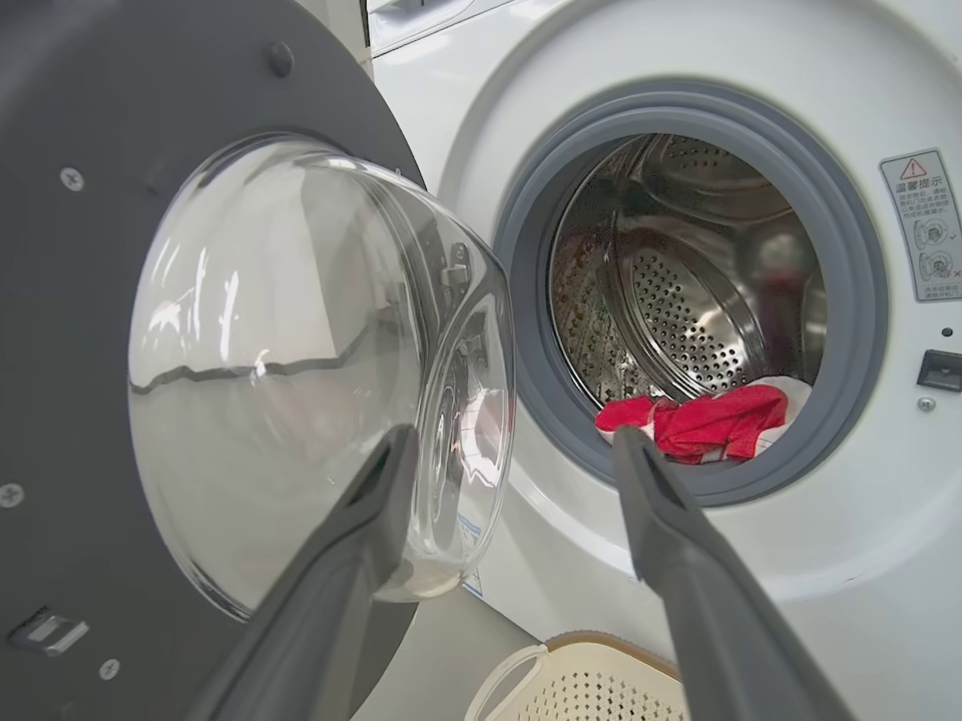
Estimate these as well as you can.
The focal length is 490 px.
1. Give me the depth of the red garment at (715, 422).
Looks like 43.5 centimetres.
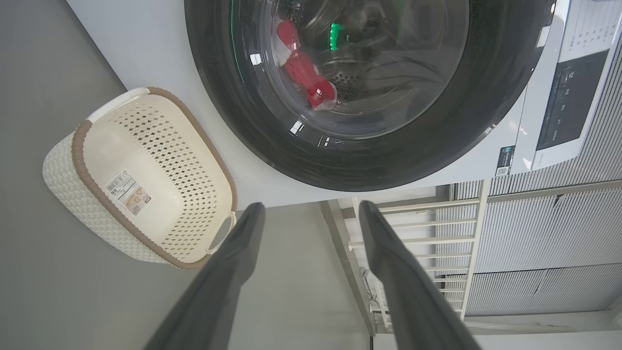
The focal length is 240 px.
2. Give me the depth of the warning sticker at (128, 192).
Looks like 45.1 centimetres.
